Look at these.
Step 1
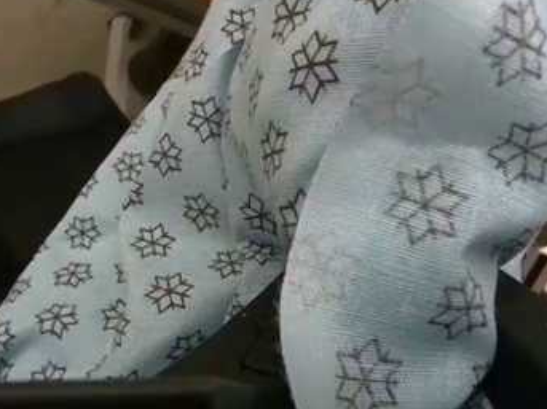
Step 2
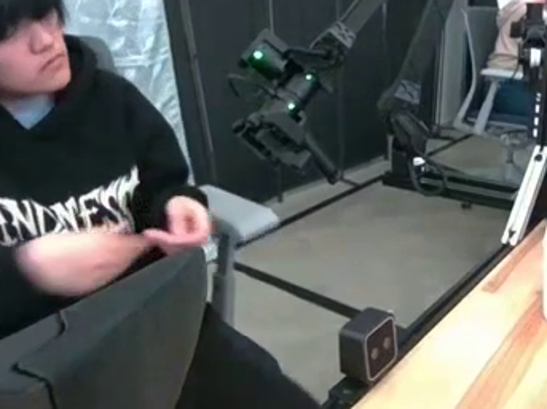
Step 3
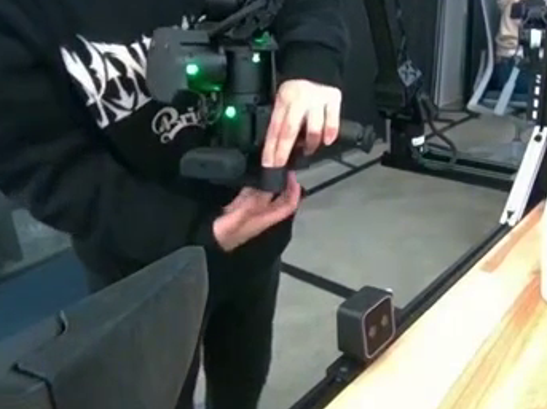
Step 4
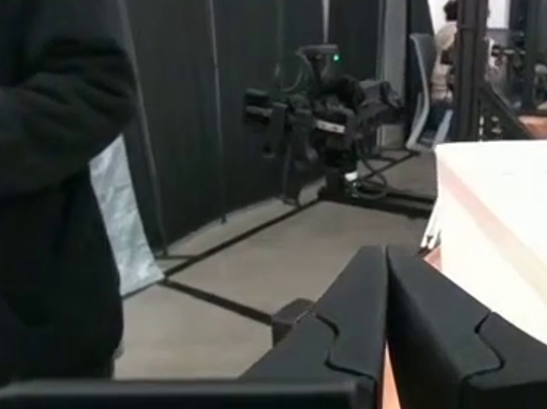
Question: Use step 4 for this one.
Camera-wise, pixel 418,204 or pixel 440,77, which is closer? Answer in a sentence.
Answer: Of pixel 418,204 and pixel 440,77, the camera is closer to pixel 418,204.

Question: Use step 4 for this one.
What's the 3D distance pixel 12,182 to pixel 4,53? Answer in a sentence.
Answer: The actual distance between pixel 12,182 and pixel 4,53 is close to 14.0 centimeters.

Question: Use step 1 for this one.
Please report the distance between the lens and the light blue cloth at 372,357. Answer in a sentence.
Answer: The distance between the lens and the light blue cloth at 372,357 is 6.6 centimeters.

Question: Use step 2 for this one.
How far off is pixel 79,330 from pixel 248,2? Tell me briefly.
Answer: Straight-line distance, pixel 248,2 to pixel 79,330: 265.4 centimeters.

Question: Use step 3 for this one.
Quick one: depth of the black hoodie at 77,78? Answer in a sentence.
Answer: The distance between the lens and the black hoodie at 77,78 is 49.4 centimeters.

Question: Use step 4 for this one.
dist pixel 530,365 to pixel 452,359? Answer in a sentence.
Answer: The vector from pixel 530,365 to pixel 452,359 has a length of 1.0 centimeters.

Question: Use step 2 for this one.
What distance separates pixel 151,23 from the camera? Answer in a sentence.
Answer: The distance between the lens and pixel 151,23 is 223.3 centimeters.

